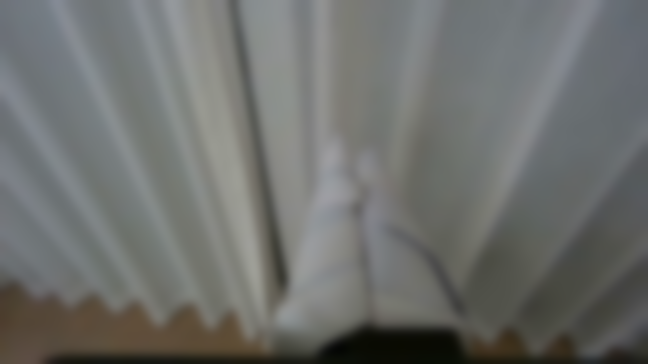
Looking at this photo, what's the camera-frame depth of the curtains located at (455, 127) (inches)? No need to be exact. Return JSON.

{"result_in": 26}

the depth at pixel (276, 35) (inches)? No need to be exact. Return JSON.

{"result_in": 22}

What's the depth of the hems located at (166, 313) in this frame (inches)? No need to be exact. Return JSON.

{"result_in": 46}

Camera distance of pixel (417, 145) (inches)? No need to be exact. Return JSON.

{"result_in": 28}

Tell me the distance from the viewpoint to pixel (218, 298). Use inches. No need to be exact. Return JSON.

{"result_in": 43}

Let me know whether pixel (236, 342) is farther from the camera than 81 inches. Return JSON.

{"result": false}

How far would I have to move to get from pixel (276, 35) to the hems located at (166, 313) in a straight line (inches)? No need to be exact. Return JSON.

{"result_in": 41}

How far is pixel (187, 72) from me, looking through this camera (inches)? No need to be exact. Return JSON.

{"result_in": 21}

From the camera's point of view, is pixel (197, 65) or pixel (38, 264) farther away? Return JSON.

{"result": "pixel (38, 264)"}

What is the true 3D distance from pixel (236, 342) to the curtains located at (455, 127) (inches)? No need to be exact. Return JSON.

{"result_in": 39}

